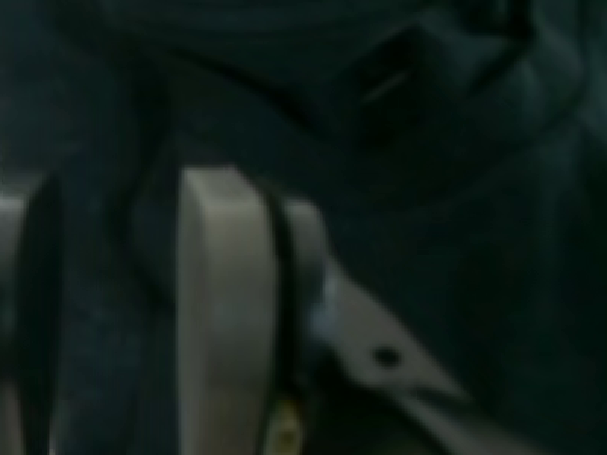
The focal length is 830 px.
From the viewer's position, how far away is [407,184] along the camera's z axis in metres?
0.205

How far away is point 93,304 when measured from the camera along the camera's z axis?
7.28 inches

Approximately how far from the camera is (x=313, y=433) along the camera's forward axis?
0.091 metres

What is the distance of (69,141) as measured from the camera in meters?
0.194

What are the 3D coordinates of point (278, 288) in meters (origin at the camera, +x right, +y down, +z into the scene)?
(-0.003, 0.007, 0.089)

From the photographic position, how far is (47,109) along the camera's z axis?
0.195 m

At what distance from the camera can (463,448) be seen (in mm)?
74

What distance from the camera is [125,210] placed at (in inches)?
7.52

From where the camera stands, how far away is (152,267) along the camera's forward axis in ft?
0.617

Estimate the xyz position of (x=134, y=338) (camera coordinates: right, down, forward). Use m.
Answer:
(-0.039, 0.025, 0.184)
